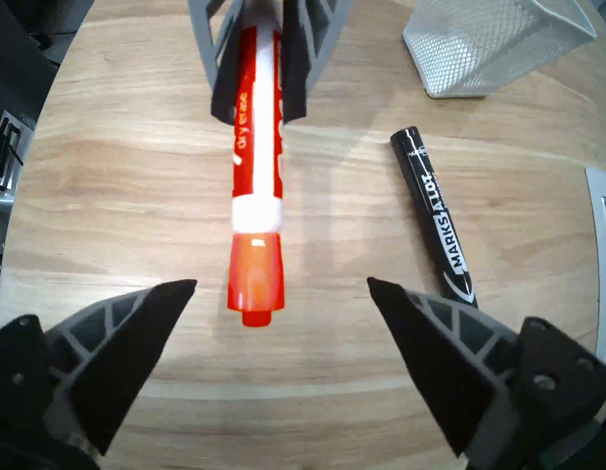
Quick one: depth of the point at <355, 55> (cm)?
19.5 cm
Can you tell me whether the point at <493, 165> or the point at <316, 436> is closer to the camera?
The point at <316, 436>
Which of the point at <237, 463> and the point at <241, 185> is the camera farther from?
The point at <237, 463>
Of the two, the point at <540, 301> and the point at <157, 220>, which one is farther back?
The point at <540, 301>
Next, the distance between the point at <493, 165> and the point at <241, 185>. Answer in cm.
21.3 cm
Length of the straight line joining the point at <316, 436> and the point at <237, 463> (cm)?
5.0 cm
